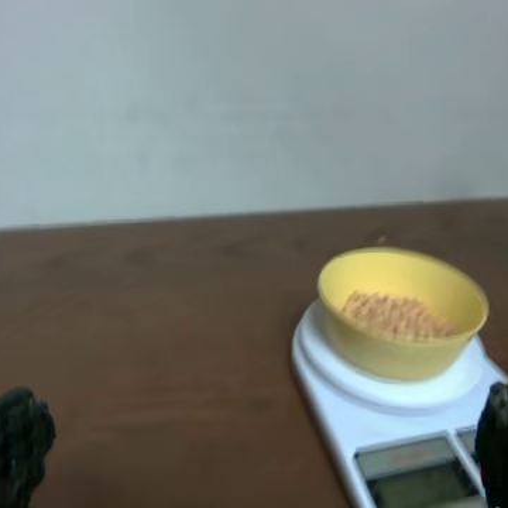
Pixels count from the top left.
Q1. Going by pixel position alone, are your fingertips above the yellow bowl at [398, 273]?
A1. No.

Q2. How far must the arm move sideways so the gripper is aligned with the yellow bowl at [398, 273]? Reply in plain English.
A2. The lateral move that lines the hand up with the yellow bowl at [398, 273] is 0.109 metres right.

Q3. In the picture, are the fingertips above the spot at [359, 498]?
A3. Yes.

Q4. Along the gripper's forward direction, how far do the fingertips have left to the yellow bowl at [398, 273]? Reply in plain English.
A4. Only counting the approach direction, the yellow bowl at [398, 273] is forward of the fingertip plane by 0.267 metres.

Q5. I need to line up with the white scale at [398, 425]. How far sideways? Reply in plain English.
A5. Lining my fingers up with the white scale takes a sideways move of 0.085 metres right.

